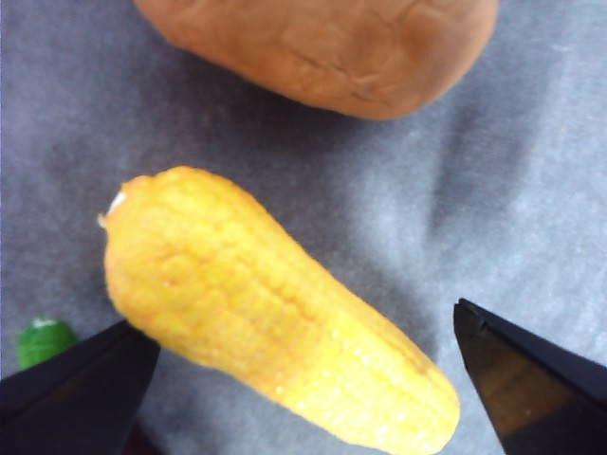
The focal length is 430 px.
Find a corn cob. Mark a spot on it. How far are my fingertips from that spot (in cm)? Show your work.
Where the fingertips would meet: pixel (310, 315), depth ≈ 13.3 cm
Corn cob: pixel (266, 314), depth ≈ 11.1 cm
Forward = object depth - fingertip depth = 11.1 - 13.3 = -2.2 cm
Right of the fingertips ≈ -1.1 cm
Down from the fingertips ≈ -0.5 cm
Distance = √(forward² + right² + down²) = √((-2.2)² + (-1.1)² + (-0.5)²) = 2.5 cm
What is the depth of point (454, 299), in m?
0.175
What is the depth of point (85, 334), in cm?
13.6
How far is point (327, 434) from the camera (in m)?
0.170
